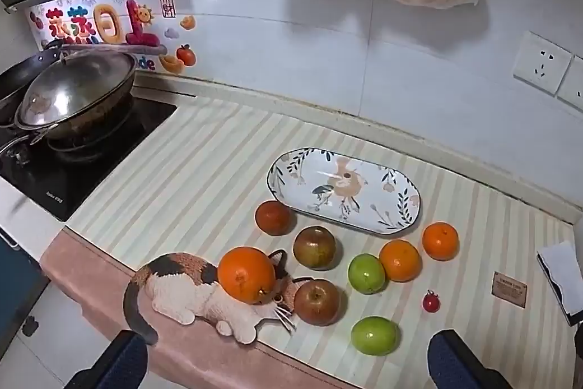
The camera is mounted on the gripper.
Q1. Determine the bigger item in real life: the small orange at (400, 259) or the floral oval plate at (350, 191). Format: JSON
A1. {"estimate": "floral oval plate"}

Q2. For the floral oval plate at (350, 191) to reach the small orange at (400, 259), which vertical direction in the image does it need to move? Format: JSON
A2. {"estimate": "down"}

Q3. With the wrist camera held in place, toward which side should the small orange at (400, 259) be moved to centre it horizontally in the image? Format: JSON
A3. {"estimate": "left"}

